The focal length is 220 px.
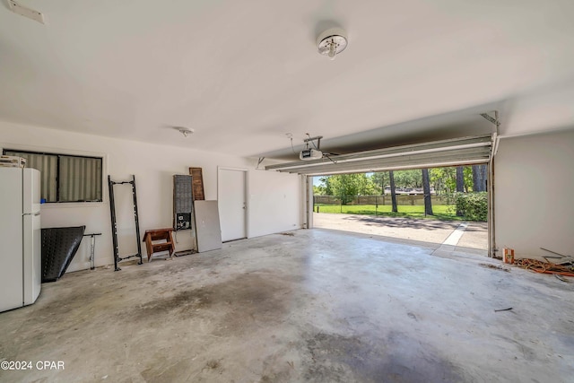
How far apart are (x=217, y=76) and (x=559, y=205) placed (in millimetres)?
6051

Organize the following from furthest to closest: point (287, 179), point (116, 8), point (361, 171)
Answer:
point (287, 179) → point (361, 171) → point (116, 8)

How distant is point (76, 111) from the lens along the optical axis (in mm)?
2977

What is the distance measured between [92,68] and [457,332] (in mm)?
4259

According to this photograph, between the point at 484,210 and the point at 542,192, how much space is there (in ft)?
23.8

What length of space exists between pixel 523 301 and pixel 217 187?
6.02 m

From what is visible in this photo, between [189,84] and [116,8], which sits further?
[189,84]

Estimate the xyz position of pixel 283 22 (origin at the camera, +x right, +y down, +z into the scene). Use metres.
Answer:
(-0.02, -1.15, 1.49)

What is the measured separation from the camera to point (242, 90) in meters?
2.41

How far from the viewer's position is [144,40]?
1.66m

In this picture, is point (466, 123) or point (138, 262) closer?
point (466, 123)

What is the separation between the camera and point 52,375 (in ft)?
5.33

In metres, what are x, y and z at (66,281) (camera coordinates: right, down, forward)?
(-3.46, 1.41, 3.43)

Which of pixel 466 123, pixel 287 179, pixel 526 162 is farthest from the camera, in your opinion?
pixel 287 179

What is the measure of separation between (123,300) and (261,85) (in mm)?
3121

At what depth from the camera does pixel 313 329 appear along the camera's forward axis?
7.13ft

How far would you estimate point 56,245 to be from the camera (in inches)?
137

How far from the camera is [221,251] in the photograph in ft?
16.9

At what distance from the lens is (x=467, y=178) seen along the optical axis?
1382 cm

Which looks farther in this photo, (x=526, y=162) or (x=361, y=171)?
(x=361, y=171)

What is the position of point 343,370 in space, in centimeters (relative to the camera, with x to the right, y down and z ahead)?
(43, 137, 167)

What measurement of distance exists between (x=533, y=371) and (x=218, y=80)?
3.64 meters

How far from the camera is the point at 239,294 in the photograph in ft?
9.61
